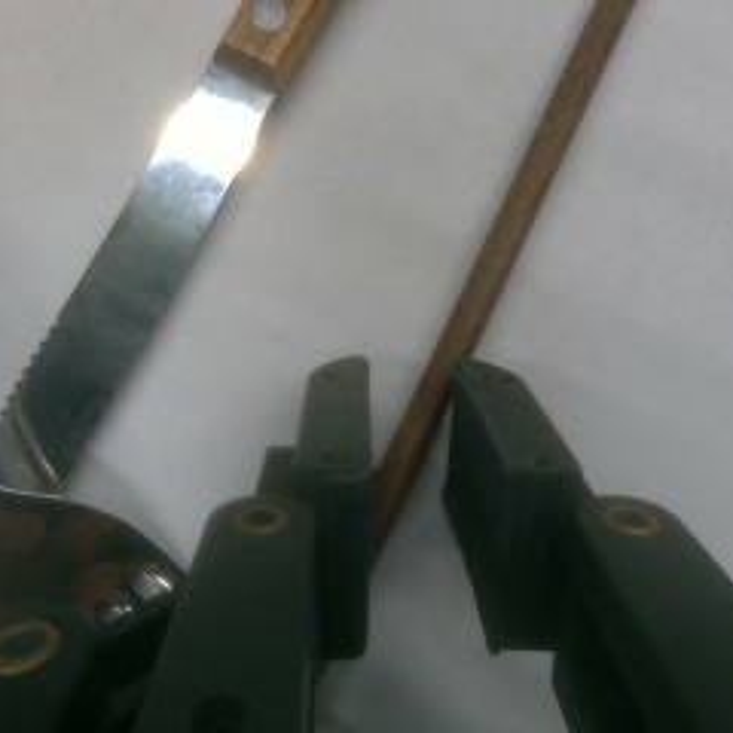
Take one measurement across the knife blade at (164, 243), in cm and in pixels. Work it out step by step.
Real size ≈ 1.5 cm
Edge pixels: (119, 218), (191, 259)
Size in the image = √((191 - 119)² + (259 - 218)²) = 83 px
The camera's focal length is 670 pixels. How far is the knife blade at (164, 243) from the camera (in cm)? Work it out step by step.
Depth = focal length · real size / size in the image = 670 · 1.5 / 83 = 12.1 cm
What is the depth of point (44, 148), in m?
0.116
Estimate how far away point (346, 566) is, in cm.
7.1
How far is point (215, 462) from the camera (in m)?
0.109
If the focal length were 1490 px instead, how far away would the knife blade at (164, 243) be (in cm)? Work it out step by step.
Depth = focal length · real size / size in the image = 1490 · 1.5 / 83 = 26.9 cm
